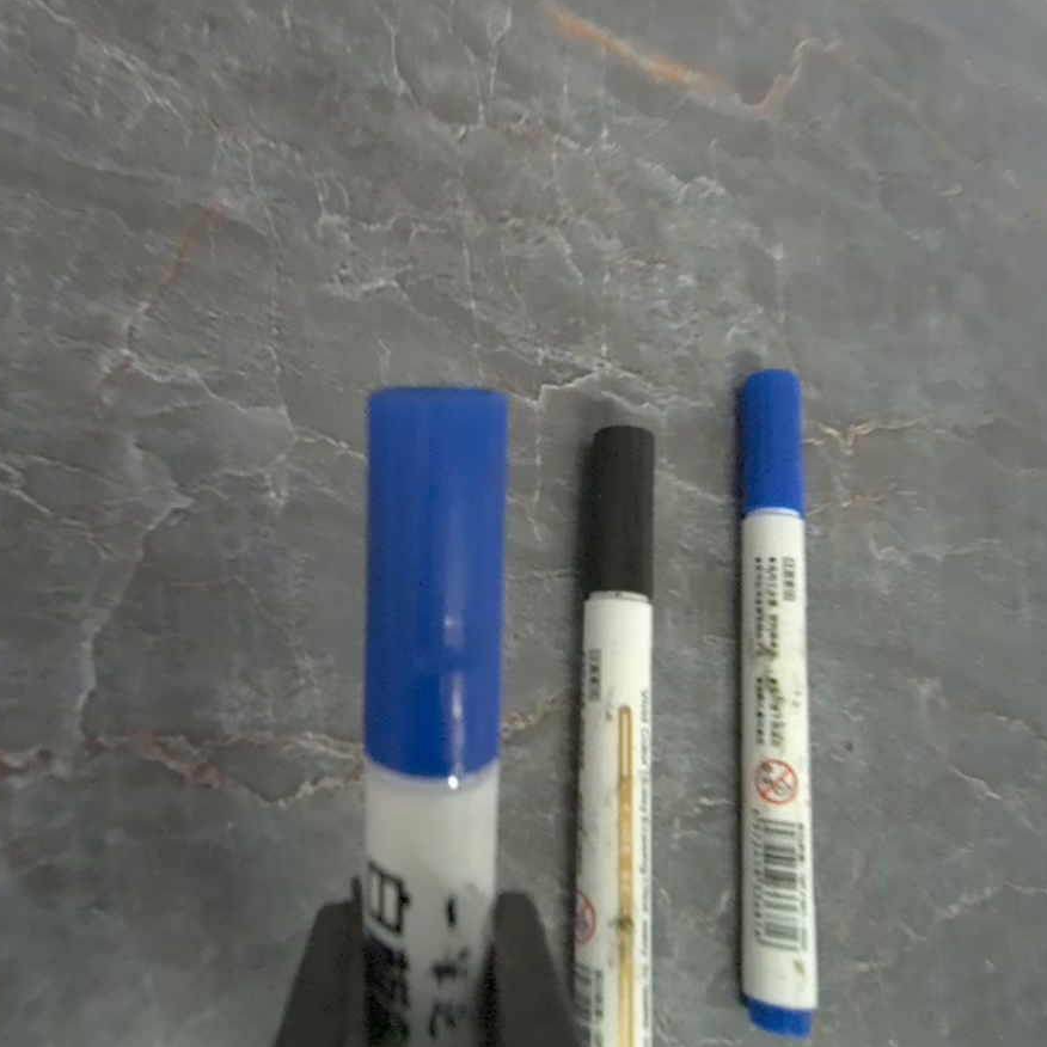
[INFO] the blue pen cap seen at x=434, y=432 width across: 1.3 centimeters
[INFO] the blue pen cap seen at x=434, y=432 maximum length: 3.4 centimeters
